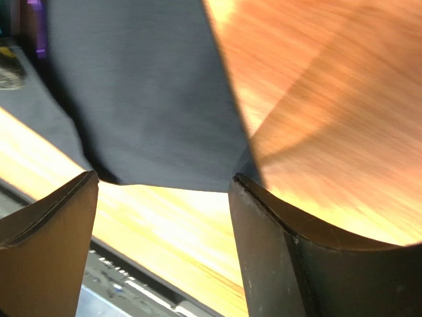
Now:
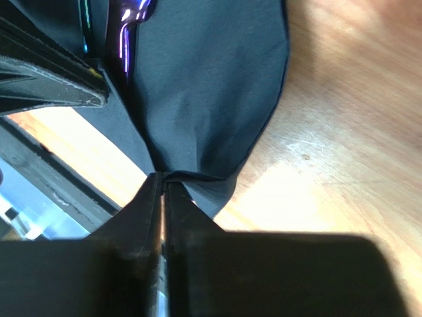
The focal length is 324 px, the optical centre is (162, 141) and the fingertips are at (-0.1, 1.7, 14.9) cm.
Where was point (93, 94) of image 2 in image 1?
[5, 74]
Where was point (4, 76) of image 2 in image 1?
out of view
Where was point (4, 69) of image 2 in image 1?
out of view
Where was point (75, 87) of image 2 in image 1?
out of view
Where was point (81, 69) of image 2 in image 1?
out of view
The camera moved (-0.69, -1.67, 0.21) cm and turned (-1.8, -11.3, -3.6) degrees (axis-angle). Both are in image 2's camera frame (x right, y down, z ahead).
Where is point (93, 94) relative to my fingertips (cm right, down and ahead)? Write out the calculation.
In image 1: (5, 74)
Lens distortion: small
With the camera's turn undone = (5, 74) rotated by (1.8, 11.3, 3.6) degrees = (81, 61)
Shift in y = 61 - 94 = -33 px
Pixels from centre = 61 - 141 = -80 px
Depth = (focal length · move down - pixels from centre · move ahead) / shift = (324 · (-1.67) - (-80) · 0.21) / (-33) = (-541.08 - (-16.8)) / (-33) = -524.28 / (-33) = 15.9 cm
Right of the camera = (x - centre x) · depth / focal length = (93 - 162) · 15.9 / 324 = -3.4 cm
Down from the camera = (y - centre y) · depth / focal length = (94 - 141) · 15.9 / 324 = -2.3 cm
From the fingertips = (right, down, depth) - fingertips = (-3.4, -2.3, 15.9) - (-0.1, 1.7, 14.9) = (-3.3, -4.0, 1.0) cm
Would closing now pinch that exact spot? no
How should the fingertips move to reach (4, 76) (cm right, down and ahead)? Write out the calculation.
In image 1: out of view, so can't triangulate
Estimated depth ≈ 14.1 cm
Right of the camera = (x - centre x) · depth / focal length = (4 - 162) · 14.1 / 324 = -6.9 cm
Down from the camera = (y - centre y) · depth / focal length = (76 - 141) · 14.1 / 324 = -2.8 cm
From the fingertips = (right, down, depth) - fingertips = (-6.9, -2.8, 14.1) - (-0.1, 1.7, 14.9) = (-6.8, -4.5, -0.8) cm
Would closing now pinch that exact spot? no
